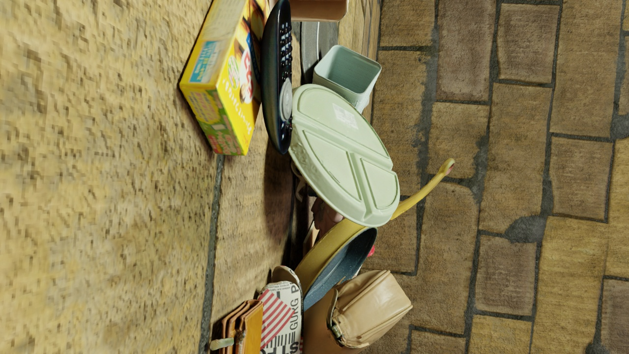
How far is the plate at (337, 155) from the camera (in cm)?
62.6
